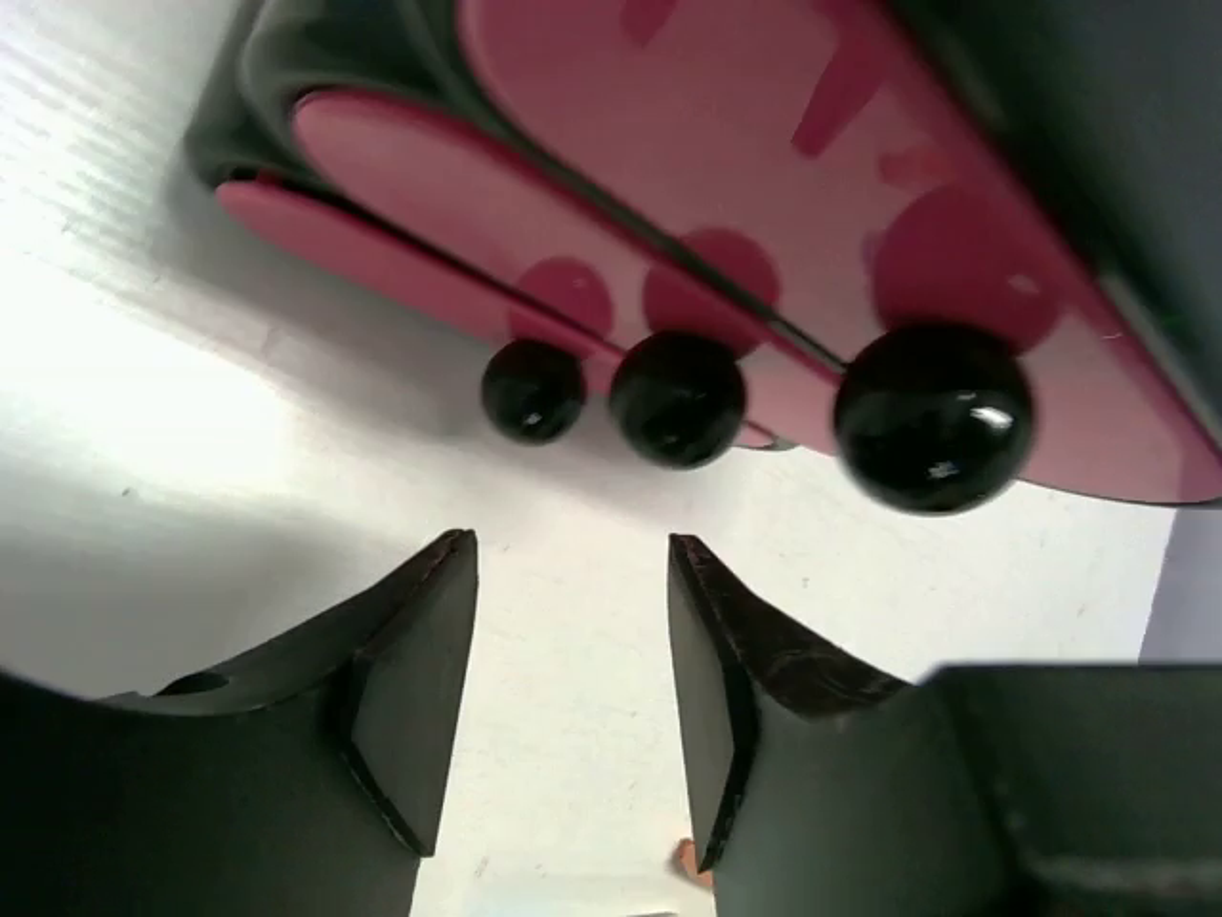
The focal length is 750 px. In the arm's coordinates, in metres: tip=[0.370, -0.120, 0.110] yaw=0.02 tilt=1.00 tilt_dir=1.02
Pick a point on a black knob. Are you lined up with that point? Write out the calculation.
Black knob: pixel (936, 411)
Where the gripper would land, going straight down: (372, 497)
Error right in the image ≈ 0.022 m
Error up in the image ≈ 0.028 m
Image right, in the arm's axes = (cos(yaw), sin(yaw)) = (cos(0.02), sin(0.02)) = (1.000, 0.020)
Image up, in the arm's axes = (-sin(yaw), cos(yaw)) = (-0.020, 1.000)
Move = error right * image right + error up * image up = 0.022 * (1.000, 0.020) + 0.028 * (-0.020, 1.000) = (0.021, 0.028) m
Target = tip + move = (0.370, -0.120) + (0.021, 0.028) = (0.391, -0.092) m
Distance to move = sqrt(0.021^2 + 0.028^2) = 0.035 m
Lined up (within 0.02 m)? 0.035 >= 0.02, so no
